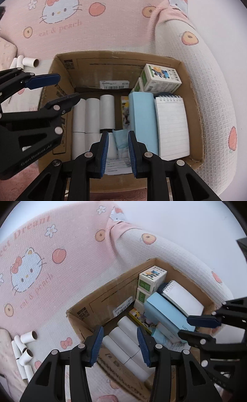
camera depth of the light blue box at (143,117) (centimetres) ... 23.2
depth at the open cardboard box at (61,71) (centimetres) ... 21.2
the spot at pixel (53,144) z distance from camera (centimetres) ... 7.5
point-to-point distance the light blue box at (143,117)–the open cardboard box at (61,71) (centimetres) ... 21.4
the spot at pixel (55,47) behind the spot at pixel (138,89) (depth) (centimetres) ... 8.7
camera proximity the spot at pixel (110,92) vs the spot at pixel (43,123) ... spot at pixel (43,123)
the spot at pixel (139,94) z distance from camera (centimetres) ... 25.2
